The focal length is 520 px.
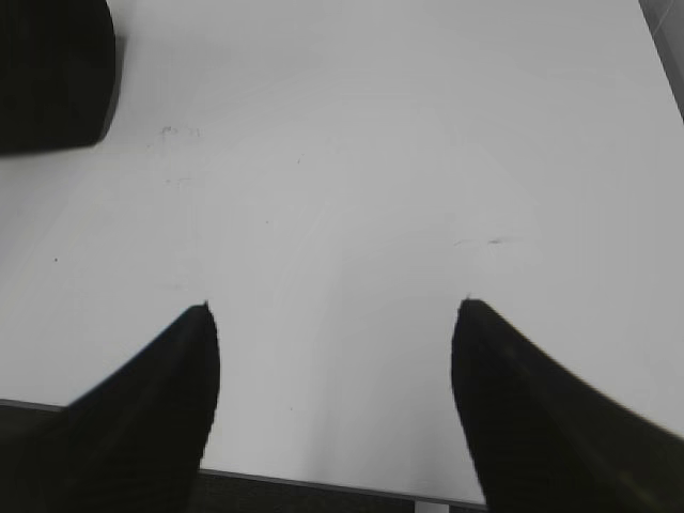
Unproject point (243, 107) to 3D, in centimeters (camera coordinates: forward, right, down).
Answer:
(46.3, -8.9, -11.4)

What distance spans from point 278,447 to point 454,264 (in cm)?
17.0

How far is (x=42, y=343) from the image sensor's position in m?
0.341

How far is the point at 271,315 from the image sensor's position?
1.156ft

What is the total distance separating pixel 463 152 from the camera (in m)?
0.435

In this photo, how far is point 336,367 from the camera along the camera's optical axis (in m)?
0.333

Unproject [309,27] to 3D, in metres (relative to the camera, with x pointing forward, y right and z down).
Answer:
(0.526, -0.035, -0.210)

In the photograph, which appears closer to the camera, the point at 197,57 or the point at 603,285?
the point at 603,285

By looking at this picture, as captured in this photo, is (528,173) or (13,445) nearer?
(13,445)

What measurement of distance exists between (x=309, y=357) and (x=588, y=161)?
0.277 metres

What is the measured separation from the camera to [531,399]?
0.081m

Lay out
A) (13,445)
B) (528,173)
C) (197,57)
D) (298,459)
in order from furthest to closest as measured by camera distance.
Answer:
(197,57)
(528,173)
(298,459)
(13,445)

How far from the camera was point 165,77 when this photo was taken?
48.4 cm

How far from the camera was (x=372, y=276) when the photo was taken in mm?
369

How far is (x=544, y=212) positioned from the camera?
0.401 metres

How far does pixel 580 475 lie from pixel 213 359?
75mm

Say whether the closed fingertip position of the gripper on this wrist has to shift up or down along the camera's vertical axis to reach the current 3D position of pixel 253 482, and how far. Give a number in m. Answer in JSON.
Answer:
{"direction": "down", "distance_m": 0.114}

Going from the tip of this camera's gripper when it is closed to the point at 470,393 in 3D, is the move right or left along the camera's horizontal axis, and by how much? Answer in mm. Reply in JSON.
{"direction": "right", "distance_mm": 27}

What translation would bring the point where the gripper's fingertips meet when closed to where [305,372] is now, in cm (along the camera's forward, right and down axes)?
(20.9, -2.4, 6.0)

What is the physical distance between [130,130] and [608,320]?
39.6 centimetres

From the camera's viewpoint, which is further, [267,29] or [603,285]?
[267,29]

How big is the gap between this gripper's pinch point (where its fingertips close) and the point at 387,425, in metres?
0.212

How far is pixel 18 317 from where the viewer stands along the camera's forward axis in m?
0.351

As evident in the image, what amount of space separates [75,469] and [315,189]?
0.356 metres

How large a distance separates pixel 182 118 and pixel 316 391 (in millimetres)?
268

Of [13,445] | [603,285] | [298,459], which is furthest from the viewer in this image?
[603,285]

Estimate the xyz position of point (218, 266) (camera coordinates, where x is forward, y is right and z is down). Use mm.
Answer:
(373, -89, 21)
